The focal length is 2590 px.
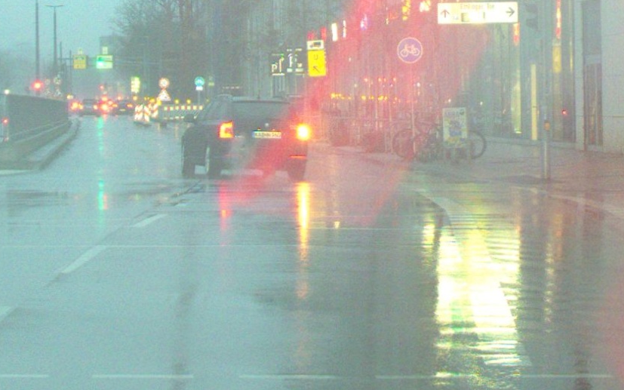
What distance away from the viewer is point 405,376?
56.8 m

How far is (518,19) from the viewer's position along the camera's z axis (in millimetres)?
56744

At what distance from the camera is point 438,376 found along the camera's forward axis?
186 feet

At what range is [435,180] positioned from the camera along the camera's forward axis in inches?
2246

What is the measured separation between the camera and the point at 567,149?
186 ft

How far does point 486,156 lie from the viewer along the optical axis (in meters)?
56.9

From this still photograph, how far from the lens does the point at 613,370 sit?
56595 millimetres

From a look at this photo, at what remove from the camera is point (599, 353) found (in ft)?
186

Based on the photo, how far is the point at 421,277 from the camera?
57098mm
